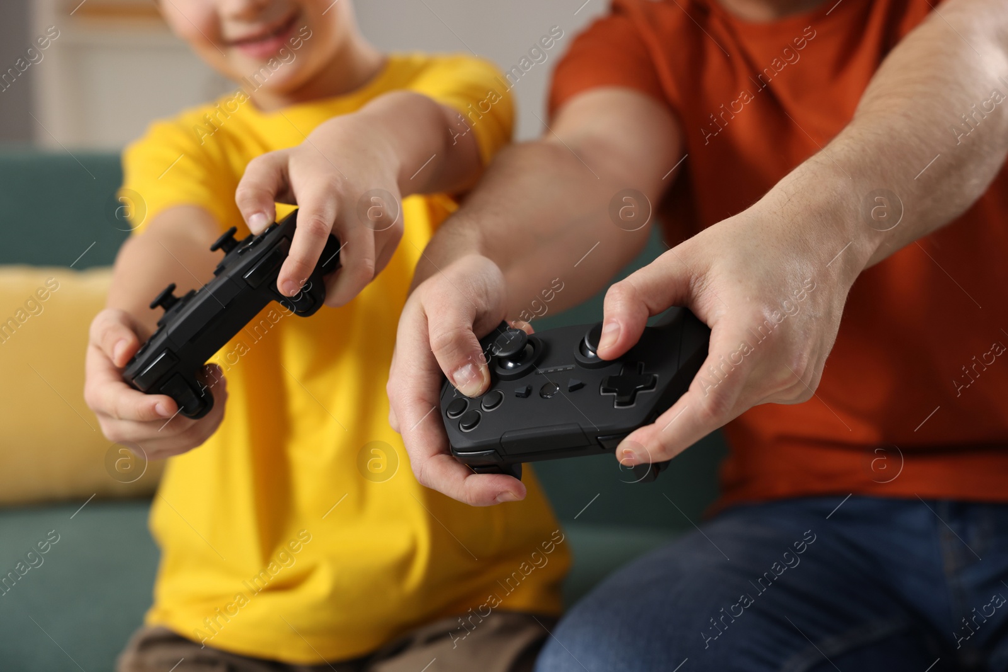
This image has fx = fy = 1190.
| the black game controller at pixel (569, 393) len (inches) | 6 |
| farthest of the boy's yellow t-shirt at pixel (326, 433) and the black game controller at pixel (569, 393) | boy's yellow t-shirt |
